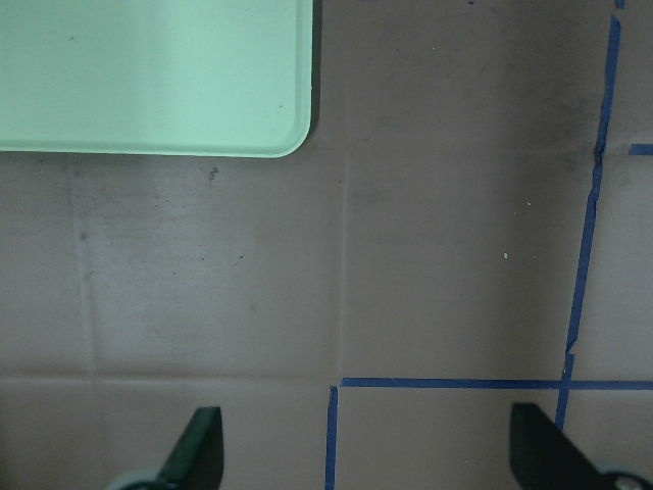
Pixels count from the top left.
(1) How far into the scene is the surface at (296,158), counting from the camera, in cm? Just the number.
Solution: 43.2
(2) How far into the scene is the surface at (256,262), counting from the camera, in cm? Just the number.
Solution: 45.4
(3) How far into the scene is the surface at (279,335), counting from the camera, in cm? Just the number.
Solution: 47.1
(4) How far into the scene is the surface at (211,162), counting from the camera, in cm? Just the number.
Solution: 43.2
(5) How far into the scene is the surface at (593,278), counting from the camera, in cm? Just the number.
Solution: 46.1
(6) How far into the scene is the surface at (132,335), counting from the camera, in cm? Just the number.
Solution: 46.9
